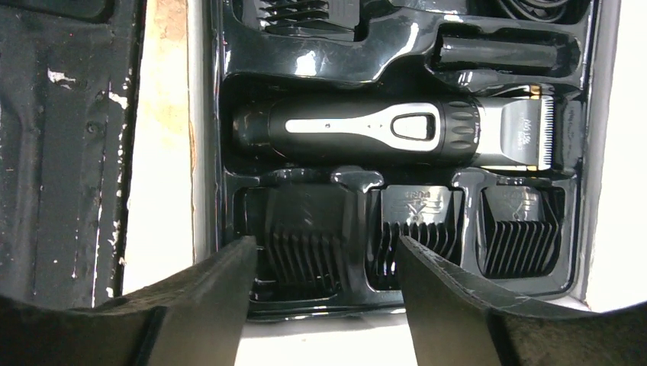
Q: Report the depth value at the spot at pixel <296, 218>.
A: 160 mm
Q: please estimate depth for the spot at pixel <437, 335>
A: 92 mm
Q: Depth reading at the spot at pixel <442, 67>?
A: 166 mm
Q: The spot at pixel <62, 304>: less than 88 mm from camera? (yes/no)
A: No
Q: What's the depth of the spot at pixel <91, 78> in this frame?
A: 178 mm
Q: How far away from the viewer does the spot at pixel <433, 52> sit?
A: 164 mm
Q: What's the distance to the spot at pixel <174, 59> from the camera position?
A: 187 mm
